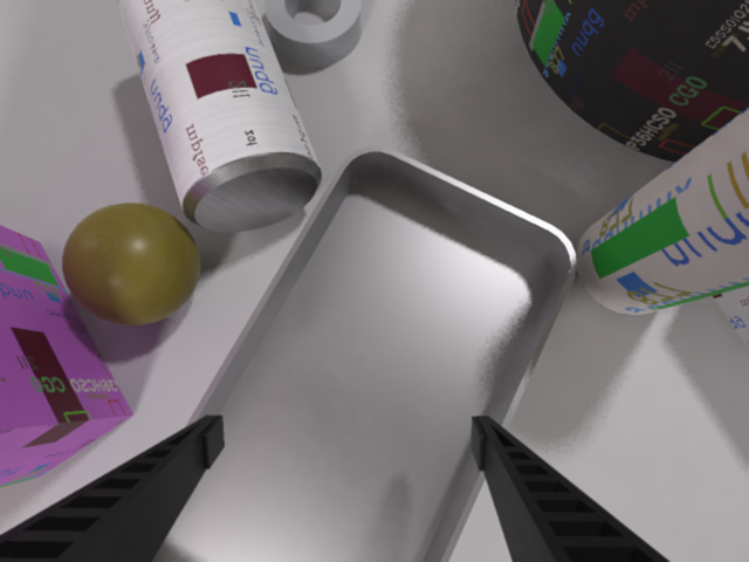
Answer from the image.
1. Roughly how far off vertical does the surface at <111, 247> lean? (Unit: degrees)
Roughly 81°
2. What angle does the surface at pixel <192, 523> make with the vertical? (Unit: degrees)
Roughly 90°
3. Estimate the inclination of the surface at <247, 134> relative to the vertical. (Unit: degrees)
Roughly 75°
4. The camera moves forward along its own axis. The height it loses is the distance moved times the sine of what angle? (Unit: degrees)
Roughly 77°
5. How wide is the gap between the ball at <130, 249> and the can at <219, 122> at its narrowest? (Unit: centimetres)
Roughly 0.4 centimetres
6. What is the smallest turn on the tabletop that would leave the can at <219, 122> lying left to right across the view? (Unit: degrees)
Roughly 69°
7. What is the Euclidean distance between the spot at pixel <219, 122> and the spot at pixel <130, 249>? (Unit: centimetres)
Roughly 6.4 centimetres
